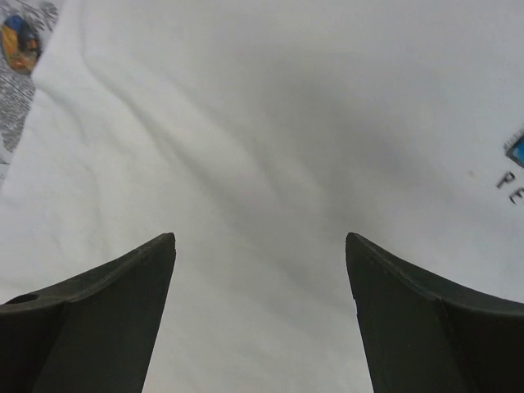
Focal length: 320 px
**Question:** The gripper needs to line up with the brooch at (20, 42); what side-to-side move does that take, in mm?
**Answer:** Looks like 198 mm to the left.

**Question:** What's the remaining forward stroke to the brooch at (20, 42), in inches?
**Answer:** Roughly 7.3 in.

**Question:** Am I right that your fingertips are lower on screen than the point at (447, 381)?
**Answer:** No.

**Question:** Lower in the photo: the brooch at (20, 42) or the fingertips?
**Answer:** The fingertips are lower in the photo.

